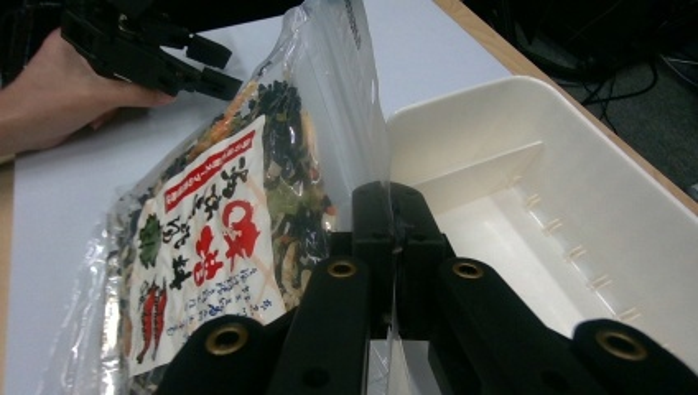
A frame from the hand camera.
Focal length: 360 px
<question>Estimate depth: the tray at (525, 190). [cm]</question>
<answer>Looks like 29.9 cm.</answer>
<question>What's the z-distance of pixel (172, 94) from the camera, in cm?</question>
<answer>It's roughly 30.2 cm from the lens.</answer>
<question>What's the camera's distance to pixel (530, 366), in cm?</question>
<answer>About 5.0 cm.</answer>
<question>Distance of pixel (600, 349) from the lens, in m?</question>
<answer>Approximately 0.054 m.</answer>
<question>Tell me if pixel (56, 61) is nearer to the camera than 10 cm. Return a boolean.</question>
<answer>False</answer>
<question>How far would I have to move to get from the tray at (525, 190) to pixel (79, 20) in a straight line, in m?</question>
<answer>About 0.366 m.</answer>
